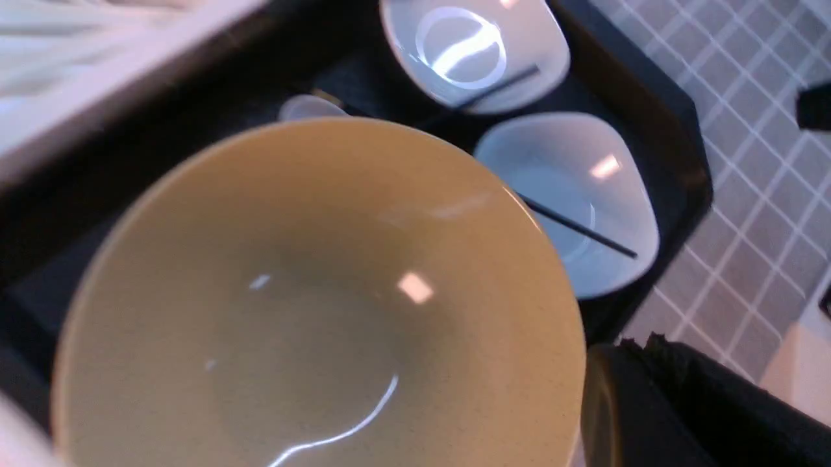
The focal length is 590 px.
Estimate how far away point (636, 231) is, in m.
0.394
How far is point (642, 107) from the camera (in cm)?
44.0
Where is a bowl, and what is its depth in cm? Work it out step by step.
Location: (558, 154)
Edge pixels: (526, 116), (641, 274)
Span in the image = sqrt((641 - 526)^2 + (274 - 116)^2) = 195 px
True span ≈ 13.3 cm
Distance = focal length * true span / span in the image = 590 * 13.3 / 195 = 40.2 cm
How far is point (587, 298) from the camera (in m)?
0.388
